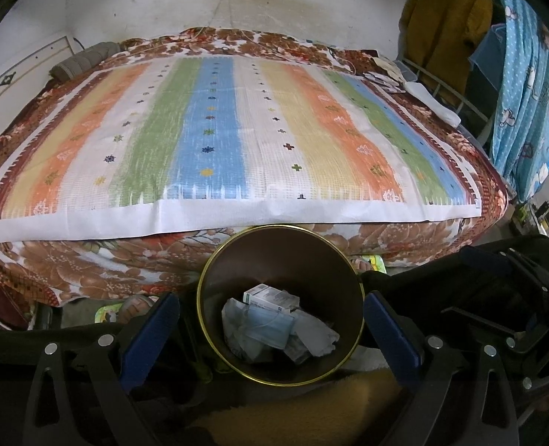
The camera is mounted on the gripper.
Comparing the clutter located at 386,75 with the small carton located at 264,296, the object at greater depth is the clutter.
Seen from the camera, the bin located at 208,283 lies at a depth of 316mm.
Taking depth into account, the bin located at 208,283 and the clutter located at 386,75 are 1387mm apart.
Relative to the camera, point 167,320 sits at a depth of 92mm.
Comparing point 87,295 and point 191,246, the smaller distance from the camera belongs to point 191,246.
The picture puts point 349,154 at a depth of 439mm.
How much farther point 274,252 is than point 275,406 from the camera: 191mm.
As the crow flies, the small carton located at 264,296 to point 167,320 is 382mm.
